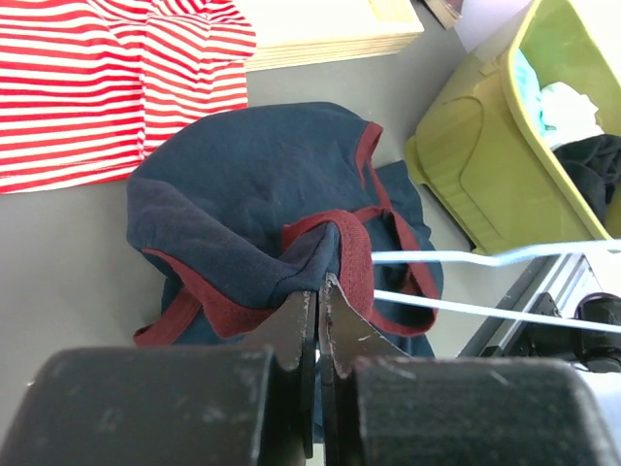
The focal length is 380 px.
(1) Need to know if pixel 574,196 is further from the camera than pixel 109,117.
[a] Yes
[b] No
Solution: a
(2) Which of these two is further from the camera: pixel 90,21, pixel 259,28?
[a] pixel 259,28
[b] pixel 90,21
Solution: a
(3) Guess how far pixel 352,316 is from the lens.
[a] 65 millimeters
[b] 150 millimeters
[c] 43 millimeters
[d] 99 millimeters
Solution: d
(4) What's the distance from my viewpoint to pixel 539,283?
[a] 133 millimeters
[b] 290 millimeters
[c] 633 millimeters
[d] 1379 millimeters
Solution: c
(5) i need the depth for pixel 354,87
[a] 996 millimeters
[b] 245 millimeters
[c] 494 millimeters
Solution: c
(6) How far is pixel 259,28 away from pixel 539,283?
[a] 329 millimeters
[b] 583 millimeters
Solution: b
